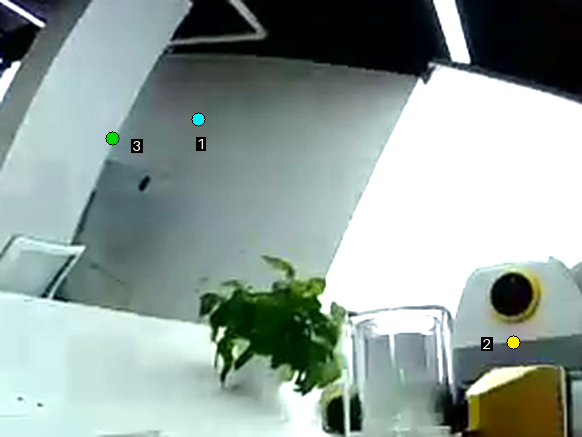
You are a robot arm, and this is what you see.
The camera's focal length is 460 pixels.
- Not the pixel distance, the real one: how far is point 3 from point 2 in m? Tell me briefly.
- Estimated: 3.30 metres.
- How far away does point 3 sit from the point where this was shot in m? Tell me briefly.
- Somewhere near 3.11 metres.
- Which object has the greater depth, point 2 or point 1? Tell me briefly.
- Point 1.
